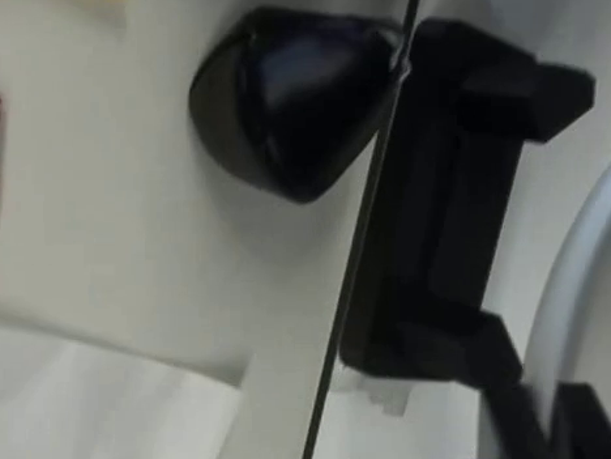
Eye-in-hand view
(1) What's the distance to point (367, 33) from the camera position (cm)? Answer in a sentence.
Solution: The distance between the lens and point (367, 33) is 29 cm.
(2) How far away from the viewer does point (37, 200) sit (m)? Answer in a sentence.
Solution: The range from the camera to point (37, 200) is 0.28 m.
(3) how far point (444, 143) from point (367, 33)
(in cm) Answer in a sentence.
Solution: From point (444, 143) to point (367, 33) it is 9 cm.
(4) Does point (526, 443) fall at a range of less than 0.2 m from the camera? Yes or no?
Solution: yes
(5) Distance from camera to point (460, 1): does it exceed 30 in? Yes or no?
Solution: no
